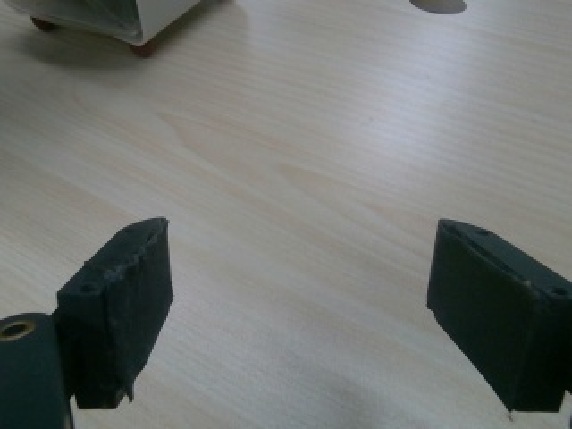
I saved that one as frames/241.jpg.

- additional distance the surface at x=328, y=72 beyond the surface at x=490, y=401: 12.6 cm
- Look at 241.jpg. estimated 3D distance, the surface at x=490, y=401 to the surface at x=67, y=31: 35.0 cm
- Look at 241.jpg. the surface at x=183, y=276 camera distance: 16.6 cm
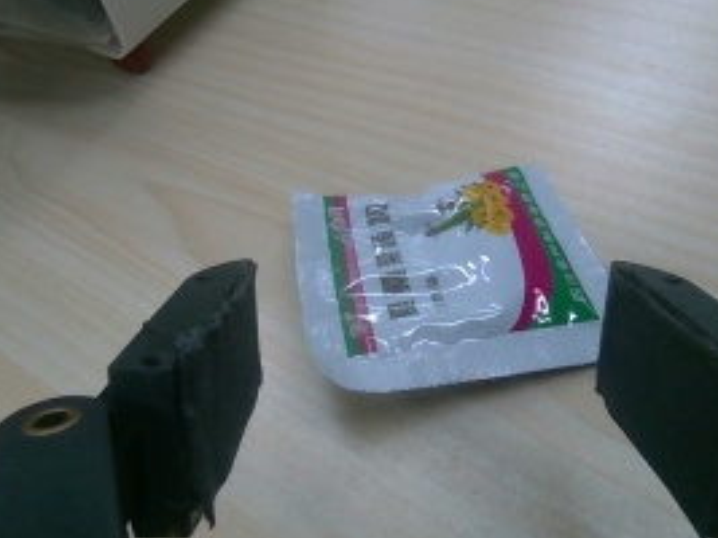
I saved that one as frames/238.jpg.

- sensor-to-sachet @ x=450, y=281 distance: 15.2 cm
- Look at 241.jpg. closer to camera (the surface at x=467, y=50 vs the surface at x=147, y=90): The surface at x=147, y=90
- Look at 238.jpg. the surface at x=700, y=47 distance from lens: 20.9 cm
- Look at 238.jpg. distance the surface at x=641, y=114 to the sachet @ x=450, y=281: 9.9 cm
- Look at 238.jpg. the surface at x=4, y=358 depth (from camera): 16.7 cm
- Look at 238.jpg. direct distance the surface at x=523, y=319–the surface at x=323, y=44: 14.9 cm
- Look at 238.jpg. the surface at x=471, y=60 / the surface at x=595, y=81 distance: 4.6 cm
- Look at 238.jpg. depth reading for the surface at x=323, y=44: 23.7 cm
